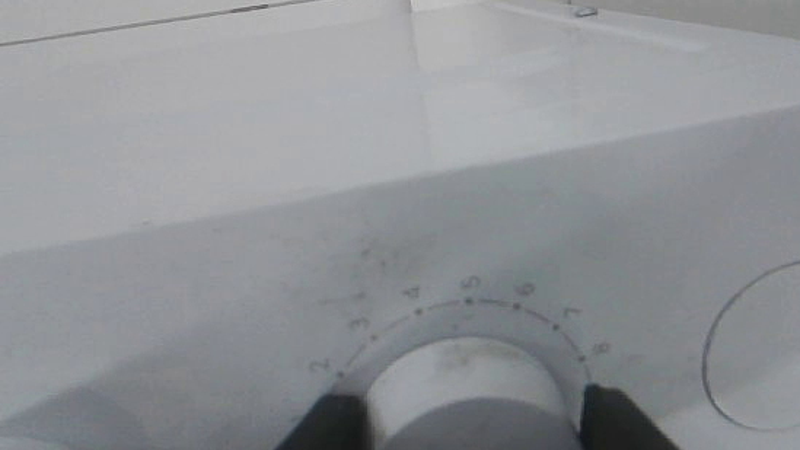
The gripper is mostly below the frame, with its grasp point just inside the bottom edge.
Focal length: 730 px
**Question:** How far do the fingertips need to slide left or right to match up with the round button near 791,341?
A. left by 6.0 centimeters
B. right by 6.0 centimeters
**Answer:** B

**Question:** Give the along-axis distance from the fingertip plane to the round button near 791,341.
**Answer:** 1.8 centimeters

